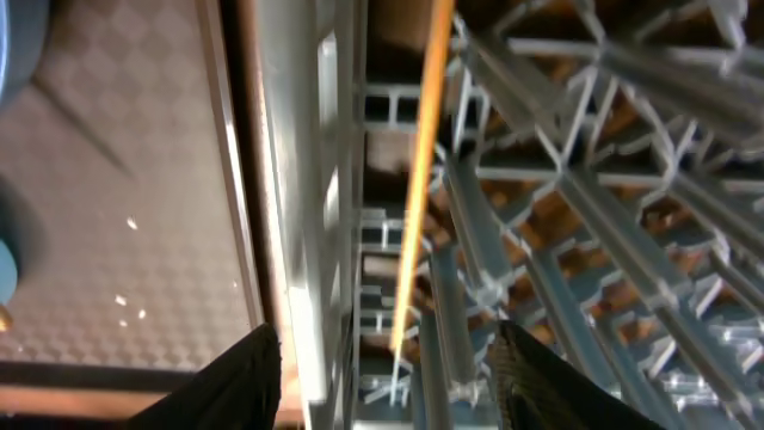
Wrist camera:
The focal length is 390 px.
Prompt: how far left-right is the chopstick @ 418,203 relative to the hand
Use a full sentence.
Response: Measured left/right from the fingertips, the chopstick @ 418,203 sits 0.018 meters right.

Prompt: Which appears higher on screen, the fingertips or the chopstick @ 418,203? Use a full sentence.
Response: In the picture, the chopstick @ 418,203 appears higher than the fingertips.

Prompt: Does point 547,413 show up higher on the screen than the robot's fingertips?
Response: No.

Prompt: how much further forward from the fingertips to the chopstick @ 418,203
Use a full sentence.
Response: The forward offset of the chopstick @ 418,203 from the gripper's fingertips along the tool axis is 0.098 meters.

